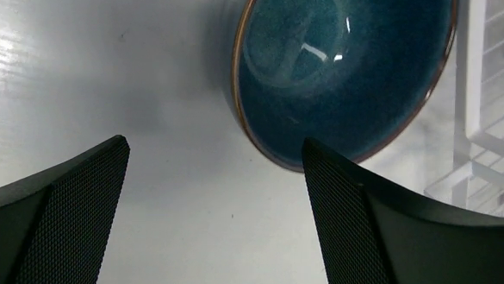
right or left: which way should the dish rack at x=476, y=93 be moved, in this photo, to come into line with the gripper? Left.
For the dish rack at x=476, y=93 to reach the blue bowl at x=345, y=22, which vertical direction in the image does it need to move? Up.
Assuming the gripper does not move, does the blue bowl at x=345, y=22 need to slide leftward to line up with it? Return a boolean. True
